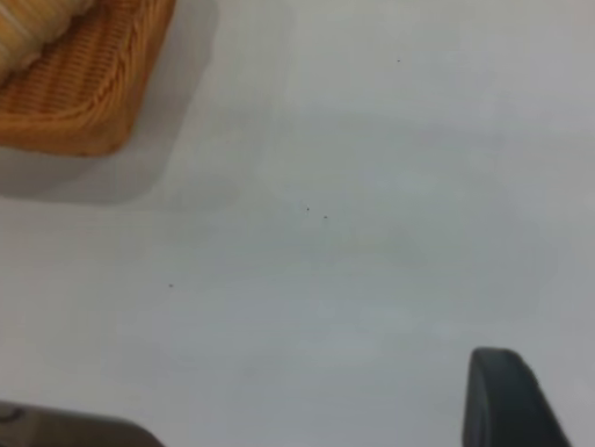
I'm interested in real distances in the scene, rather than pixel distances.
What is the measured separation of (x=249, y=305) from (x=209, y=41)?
0.700 ft

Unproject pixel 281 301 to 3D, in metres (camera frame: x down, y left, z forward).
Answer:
(0.048, 0.010, 0.436)

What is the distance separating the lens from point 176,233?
460 millimetres

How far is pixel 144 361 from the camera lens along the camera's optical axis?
42.4 cm

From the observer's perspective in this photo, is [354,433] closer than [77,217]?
Yes

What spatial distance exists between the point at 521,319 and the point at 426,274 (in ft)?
0.201

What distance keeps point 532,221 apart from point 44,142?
0.997ft

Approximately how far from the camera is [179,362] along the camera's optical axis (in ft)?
1.387

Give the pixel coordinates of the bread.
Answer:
(5, 15)

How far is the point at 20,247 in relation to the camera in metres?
0.461

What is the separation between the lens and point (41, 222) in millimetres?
469

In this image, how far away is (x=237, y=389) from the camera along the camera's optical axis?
0.414 m

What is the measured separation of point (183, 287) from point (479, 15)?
11.65 inches

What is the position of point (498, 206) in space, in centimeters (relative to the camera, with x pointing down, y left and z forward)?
(-1.1, -13.0, 45.8)

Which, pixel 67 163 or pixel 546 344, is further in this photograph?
pixel 67 163

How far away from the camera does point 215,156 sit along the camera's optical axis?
0.486 m

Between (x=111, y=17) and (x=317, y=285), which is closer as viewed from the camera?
(x=317, y=285)

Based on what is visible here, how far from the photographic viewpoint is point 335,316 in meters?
0.431
